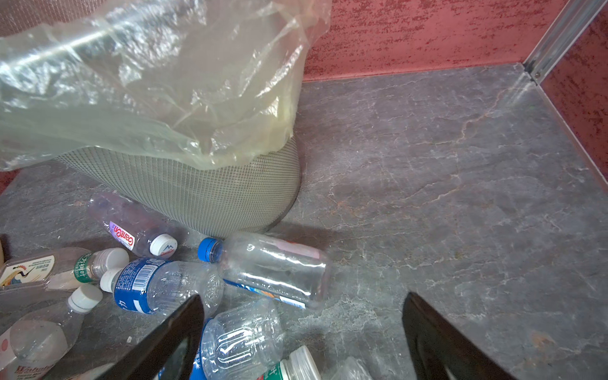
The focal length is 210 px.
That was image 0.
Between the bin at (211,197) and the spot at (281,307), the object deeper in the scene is the spot at (281,307).
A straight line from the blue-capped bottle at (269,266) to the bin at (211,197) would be ten centimetres long.
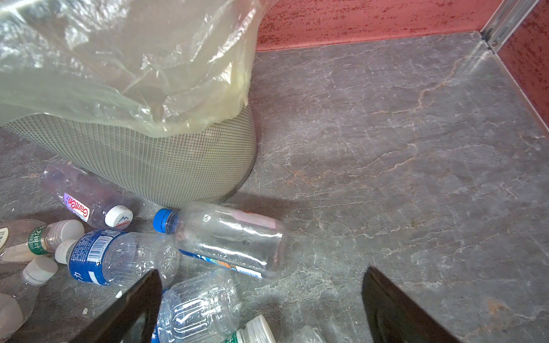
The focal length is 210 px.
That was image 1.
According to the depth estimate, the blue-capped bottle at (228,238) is twenty-five centimetres from the camera.
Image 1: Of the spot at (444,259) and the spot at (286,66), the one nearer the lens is the spot at (444,259).
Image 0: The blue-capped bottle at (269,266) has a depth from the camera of twenty-five centimetres.
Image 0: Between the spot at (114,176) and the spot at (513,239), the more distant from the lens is the spot at (513,239).
